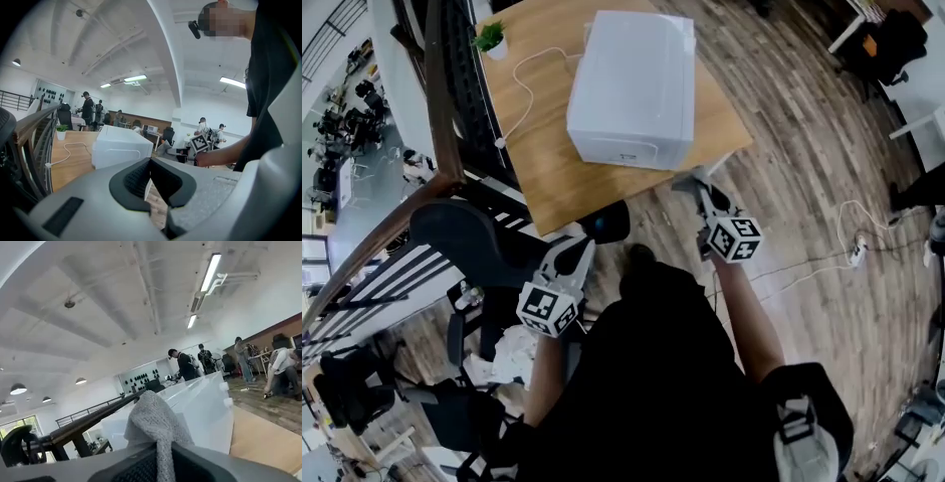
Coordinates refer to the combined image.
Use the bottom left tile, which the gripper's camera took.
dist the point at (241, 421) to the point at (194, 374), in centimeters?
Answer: About 266.1 cm apart.
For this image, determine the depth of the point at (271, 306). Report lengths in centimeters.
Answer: I'd estimate 218.4 cm.
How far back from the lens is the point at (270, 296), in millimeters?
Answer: Looks like 2095 mm.
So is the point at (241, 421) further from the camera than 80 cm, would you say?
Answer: no
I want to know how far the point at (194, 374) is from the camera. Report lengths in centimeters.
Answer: It's about 301.3 cm away.
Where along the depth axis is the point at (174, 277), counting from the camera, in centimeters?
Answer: 296.9 cm.
